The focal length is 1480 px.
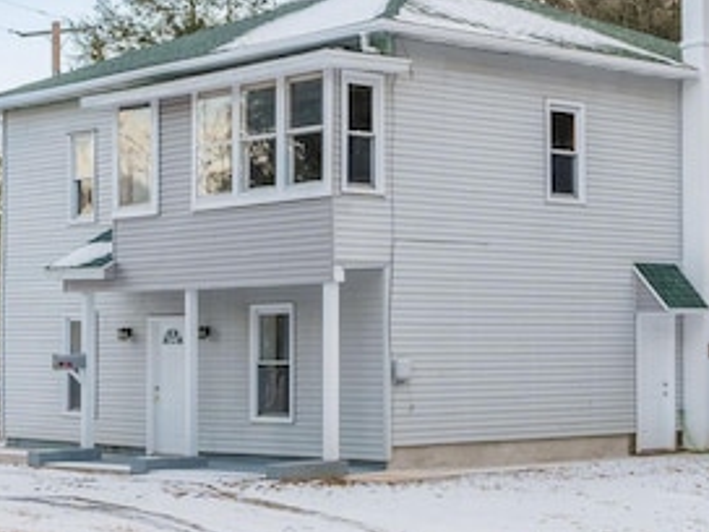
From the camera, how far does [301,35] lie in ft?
68.7

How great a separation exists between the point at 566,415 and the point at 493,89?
4.99 m

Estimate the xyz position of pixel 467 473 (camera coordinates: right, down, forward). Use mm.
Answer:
(1539, 2819, 20052)

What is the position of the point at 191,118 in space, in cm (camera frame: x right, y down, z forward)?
(-235, -213, 2205)

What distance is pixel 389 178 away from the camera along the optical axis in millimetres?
20397

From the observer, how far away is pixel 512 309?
21625 mm

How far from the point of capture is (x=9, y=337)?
27030 millimetres

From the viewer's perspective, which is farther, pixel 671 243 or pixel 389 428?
pixel 671 243

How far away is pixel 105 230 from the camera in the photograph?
2478cm

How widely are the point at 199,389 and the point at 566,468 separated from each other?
5.96 metres

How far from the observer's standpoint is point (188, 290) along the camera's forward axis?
22.0 meters

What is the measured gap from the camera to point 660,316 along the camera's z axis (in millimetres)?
23456

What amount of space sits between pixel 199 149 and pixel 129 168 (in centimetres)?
188

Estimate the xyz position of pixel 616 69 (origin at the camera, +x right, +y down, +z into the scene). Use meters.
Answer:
(4.07, -3.06, 22.97)

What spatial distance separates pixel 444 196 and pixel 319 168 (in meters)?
1.91

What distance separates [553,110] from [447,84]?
2136mm

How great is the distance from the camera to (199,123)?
71.7 ft

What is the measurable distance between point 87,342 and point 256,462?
4.41 metres

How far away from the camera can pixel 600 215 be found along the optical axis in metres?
23.0
